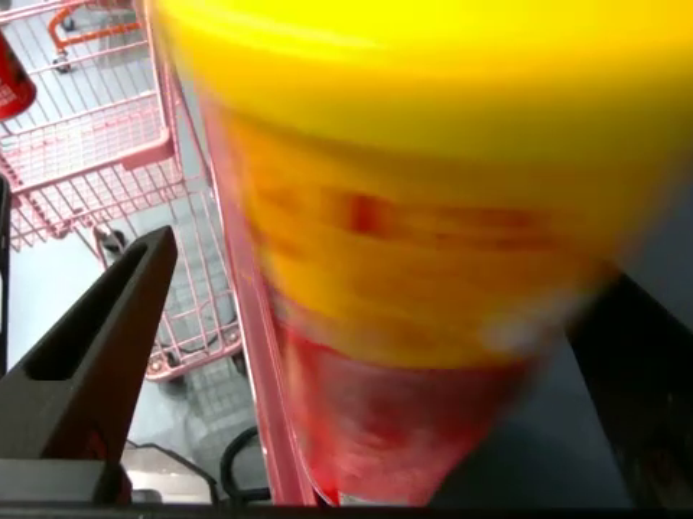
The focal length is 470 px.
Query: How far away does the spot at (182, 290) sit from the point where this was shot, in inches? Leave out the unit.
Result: 53.1
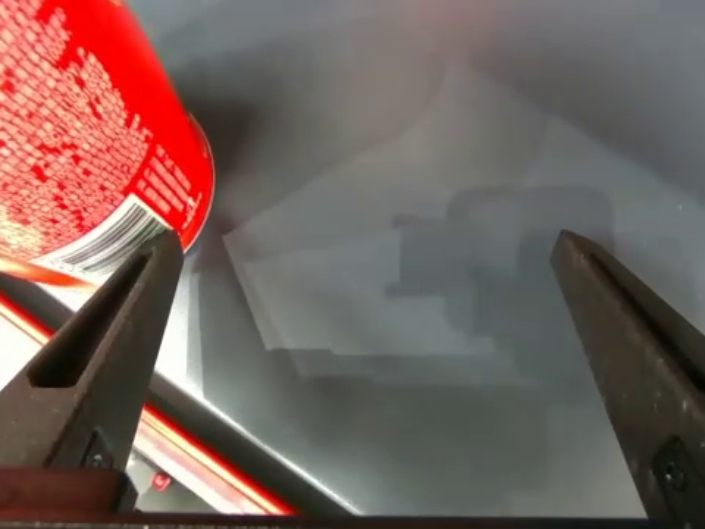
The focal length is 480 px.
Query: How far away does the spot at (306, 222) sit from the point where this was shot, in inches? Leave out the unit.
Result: 5.9
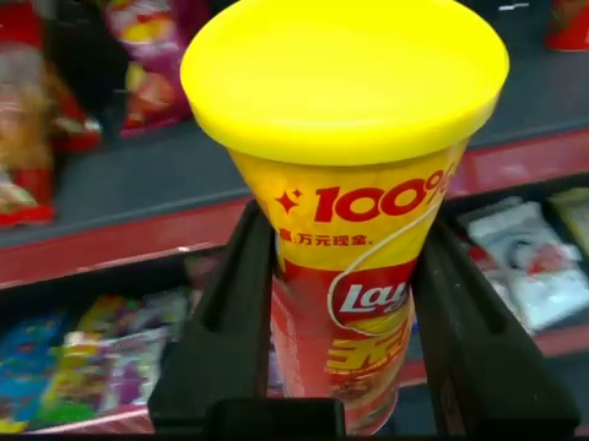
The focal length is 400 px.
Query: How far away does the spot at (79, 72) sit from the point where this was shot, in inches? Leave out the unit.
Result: 22.9
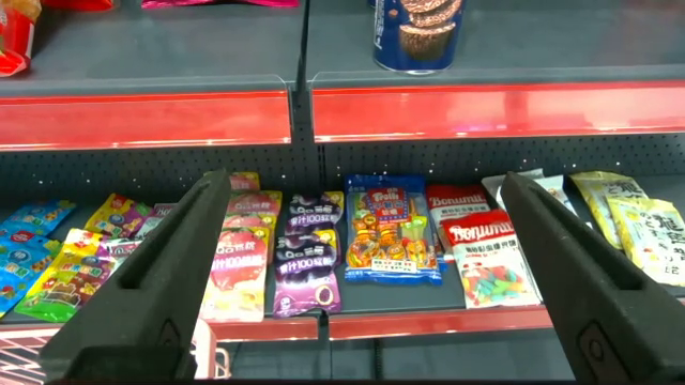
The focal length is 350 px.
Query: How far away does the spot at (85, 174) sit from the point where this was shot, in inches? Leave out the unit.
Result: 27.0
